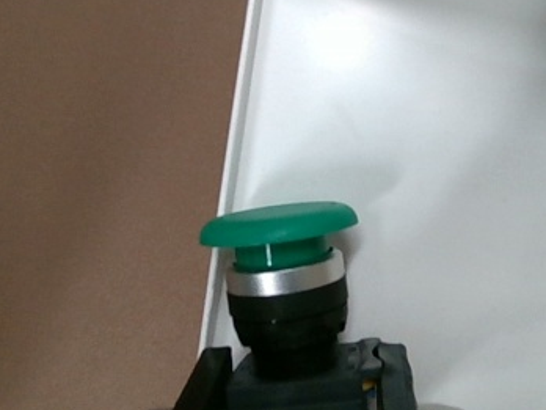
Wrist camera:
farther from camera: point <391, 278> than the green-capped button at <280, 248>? Yes
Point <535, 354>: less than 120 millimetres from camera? No
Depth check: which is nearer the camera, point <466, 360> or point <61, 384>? point <466, 360>
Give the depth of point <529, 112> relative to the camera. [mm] Roughly 158 millimetres from the viewpoint.
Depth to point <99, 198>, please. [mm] Around 270 millimetres.
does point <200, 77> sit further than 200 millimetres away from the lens Yes
